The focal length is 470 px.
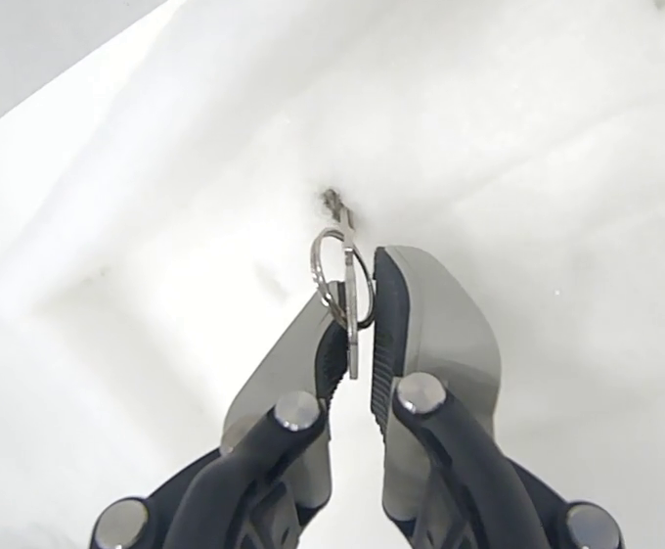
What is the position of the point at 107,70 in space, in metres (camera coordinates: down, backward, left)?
(-0.071, -0.169, 0.079)

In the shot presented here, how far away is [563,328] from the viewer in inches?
4.74

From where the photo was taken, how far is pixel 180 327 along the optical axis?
189 millimetres

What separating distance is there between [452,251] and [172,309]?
11.5 cm

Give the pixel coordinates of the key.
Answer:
(356,342)

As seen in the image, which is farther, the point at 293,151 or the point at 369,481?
the point at 369,481

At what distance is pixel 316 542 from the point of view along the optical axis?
0.234 m

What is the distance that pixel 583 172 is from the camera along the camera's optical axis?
105 millimetres

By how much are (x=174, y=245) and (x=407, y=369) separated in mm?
115

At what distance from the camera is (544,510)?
70 mm

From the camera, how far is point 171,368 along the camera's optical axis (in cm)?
22.1

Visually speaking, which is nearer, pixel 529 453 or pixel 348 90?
pixel 348 90

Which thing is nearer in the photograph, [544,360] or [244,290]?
[544,360]

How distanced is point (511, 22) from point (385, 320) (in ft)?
0.242

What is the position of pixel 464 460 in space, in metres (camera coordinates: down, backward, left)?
(0.029, -0.072, -0.021)

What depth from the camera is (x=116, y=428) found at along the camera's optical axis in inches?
10.49

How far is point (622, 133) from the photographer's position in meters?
0.098
